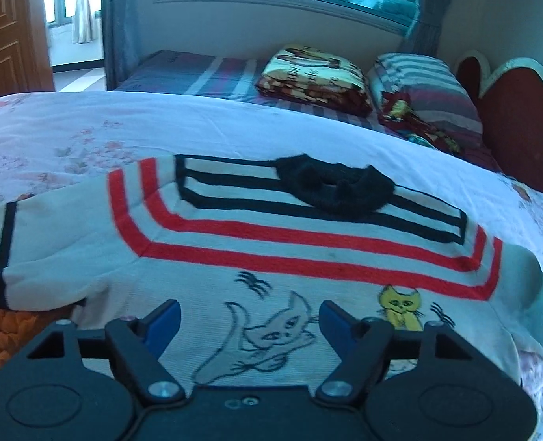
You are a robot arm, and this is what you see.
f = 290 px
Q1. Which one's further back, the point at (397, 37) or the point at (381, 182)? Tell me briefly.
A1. It would be the point at (397, 37).

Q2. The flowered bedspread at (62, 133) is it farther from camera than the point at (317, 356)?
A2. yes

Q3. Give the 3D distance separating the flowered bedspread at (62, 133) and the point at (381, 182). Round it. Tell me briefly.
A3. It's about 49 cm.

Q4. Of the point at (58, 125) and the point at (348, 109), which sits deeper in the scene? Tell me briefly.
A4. The point at (348, 109) is further.

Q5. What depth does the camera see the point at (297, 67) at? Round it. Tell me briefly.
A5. It's about 120 cm away.

